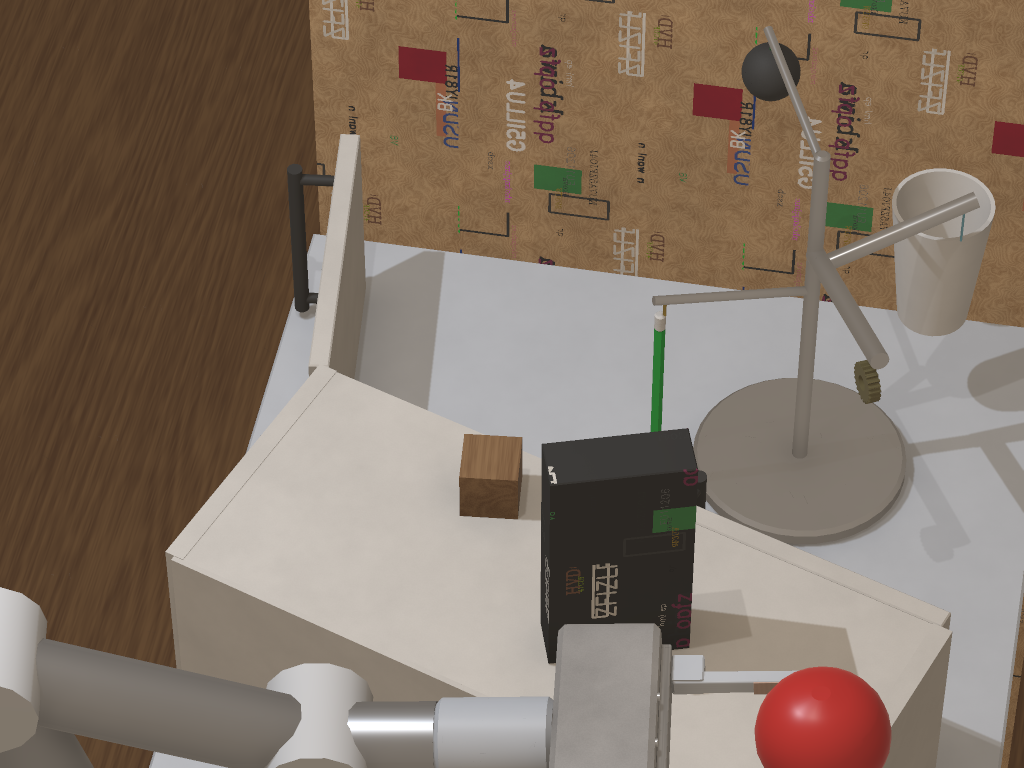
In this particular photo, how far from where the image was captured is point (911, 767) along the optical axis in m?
2.63

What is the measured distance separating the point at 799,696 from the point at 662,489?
0.21m

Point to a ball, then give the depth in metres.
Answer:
(768, 72), 2.737 metres

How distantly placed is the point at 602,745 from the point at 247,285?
6.410 feet

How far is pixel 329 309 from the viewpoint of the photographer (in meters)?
2.78

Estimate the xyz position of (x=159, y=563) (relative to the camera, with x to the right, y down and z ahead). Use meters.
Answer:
(-0.340, 0.173, 3.949)

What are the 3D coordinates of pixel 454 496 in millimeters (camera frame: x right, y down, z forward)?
(-38, 73, 2668)

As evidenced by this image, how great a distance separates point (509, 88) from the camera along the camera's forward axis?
9.835 ft

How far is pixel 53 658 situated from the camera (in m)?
2.27

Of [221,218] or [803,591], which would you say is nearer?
[803,591]

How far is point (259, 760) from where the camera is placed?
2318 mm

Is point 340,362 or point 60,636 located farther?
point 60,636

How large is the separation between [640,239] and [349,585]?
564 mm

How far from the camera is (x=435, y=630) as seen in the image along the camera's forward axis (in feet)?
8.50

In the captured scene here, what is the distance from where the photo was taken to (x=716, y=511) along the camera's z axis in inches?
112.83

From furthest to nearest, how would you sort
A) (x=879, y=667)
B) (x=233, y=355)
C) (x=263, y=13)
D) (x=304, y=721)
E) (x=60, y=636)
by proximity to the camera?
(x=263, y=13), (x=233, y=355), (x=60, y=636), (x=879, y=667), (x=304, y=721)

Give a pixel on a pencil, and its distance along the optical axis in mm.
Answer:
[658, 371], 2779 mm

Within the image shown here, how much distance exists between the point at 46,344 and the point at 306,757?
1891 millimetres

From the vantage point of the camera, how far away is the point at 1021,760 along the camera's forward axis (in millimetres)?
3786
